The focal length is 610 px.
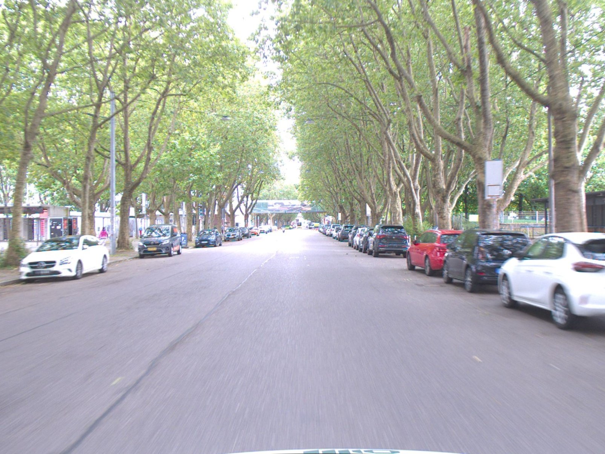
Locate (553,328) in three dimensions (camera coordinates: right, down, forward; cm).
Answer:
(389, 149, 935)

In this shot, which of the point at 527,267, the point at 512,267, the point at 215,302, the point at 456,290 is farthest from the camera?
the point at 456,290

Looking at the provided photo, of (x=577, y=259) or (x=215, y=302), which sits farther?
(x=215, y=302)

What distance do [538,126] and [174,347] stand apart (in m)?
41.3

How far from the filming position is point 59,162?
49319 mm

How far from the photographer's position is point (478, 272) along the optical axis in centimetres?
1420

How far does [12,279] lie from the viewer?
807 inches

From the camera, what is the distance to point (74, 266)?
20197 millimetres

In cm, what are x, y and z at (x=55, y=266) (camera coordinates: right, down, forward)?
(-794, 122, 1987)

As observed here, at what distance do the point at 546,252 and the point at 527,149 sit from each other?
37197 millimetres

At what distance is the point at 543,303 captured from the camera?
10210 mm

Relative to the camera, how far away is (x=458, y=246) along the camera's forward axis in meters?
16.3

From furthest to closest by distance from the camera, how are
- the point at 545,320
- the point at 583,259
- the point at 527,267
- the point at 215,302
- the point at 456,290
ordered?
1. the point at 456,290
2. the point at 215,302
3. the point at 527,267
4. the point at 545,320
5. the point at 583,259

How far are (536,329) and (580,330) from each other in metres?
0.62

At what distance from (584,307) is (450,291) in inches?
218

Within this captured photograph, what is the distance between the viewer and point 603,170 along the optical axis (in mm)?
58571

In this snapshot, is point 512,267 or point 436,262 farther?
point 436,262

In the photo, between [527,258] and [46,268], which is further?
[46,268]

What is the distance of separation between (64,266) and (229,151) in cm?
4267

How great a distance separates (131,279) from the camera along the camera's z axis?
1967cm

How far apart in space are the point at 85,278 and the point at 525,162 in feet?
113

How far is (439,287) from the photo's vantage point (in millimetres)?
15457

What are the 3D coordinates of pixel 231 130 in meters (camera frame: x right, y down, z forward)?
(-6.45, -8.45, 56.10)
